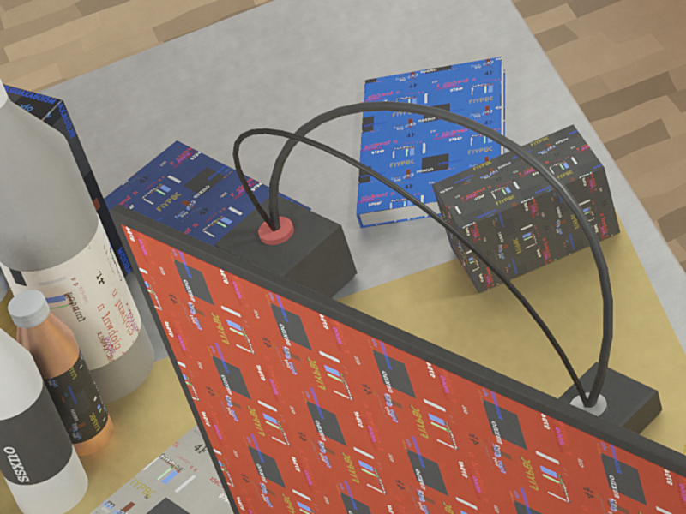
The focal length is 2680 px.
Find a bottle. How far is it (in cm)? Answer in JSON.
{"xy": [63, 372], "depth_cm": 213.0}
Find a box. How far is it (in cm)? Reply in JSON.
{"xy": [526, 207], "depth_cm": 217.5}
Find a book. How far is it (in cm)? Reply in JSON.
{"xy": [424, 139], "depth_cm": 235.5}
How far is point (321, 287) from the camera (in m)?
2.240
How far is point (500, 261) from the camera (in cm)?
220.0
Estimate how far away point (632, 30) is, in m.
3.672
